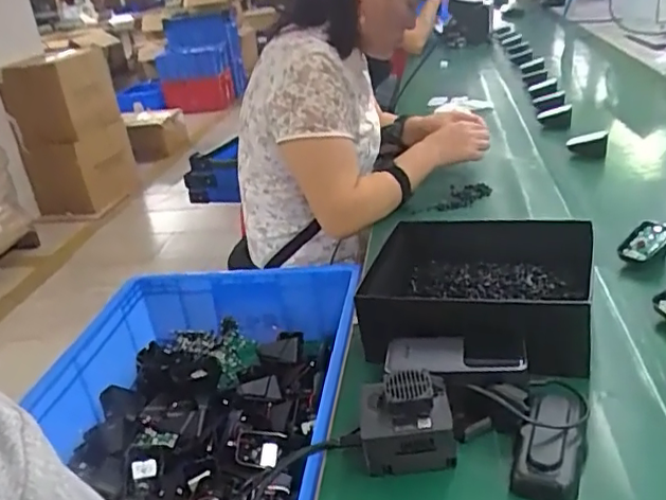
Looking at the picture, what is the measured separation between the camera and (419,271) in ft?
2.487

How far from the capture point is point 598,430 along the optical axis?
528 mm

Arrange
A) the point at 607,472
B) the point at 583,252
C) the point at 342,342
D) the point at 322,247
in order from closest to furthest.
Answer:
1. the point at 607,472
2. the point at 583,252
3. the point at 342,342
4. the point at 322,247

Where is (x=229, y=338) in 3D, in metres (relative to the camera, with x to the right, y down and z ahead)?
(-0.172, 0.147, 1.025)

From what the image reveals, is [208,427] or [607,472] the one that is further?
[208,427]

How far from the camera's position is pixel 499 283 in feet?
2.261

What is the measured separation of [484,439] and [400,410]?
8.4cm

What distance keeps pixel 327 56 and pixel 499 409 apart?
665 mm

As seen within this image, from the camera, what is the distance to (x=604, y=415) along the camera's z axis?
0.551 meters

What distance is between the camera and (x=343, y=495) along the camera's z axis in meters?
0.527

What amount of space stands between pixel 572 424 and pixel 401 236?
1.122 ft

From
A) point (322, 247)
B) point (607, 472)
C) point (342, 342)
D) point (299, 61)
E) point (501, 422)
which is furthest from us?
point (322, 247)

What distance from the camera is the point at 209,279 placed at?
3.328ft

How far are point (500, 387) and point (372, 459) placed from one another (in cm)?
13.0

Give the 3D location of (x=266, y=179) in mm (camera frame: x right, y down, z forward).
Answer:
(-117, -123, 1078)

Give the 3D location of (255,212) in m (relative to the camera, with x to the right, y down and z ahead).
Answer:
(-0.142, -0.069, 1.129)

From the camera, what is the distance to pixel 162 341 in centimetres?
104.4

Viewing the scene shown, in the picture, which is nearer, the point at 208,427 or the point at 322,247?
the point at 208,427

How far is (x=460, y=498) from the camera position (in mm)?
502

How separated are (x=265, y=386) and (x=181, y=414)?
0.404 ft

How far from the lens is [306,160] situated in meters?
0.990

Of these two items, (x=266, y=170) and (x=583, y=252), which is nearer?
(x=583, y=252)

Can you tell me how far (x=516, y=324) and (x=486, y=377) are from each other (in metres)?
0.073
